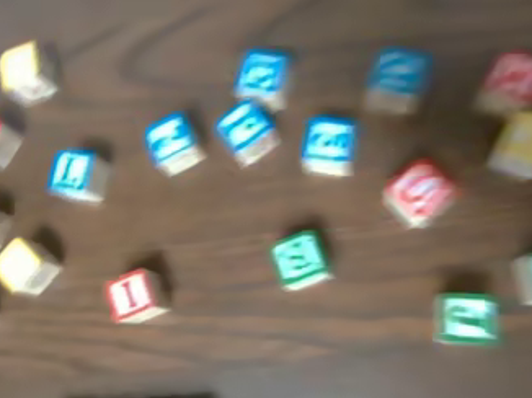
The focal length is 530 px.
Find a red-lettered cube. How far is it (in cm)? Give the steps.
Pixel: (423, 190)
Endpoints: (396, 217), (441, 172)
Apparent size = sqrt((441 - 396)^2 + (217 - 172)^2) = 64 px
Actual size ≈ 4.1 cm
Distance = focal length * actual size / apparent size = 530 * 4.1 / 64 = 34.0 cm
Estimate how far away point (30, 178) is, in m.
0.43
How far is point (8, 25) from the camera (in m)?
0.47
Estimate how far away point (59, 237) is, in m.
0.42
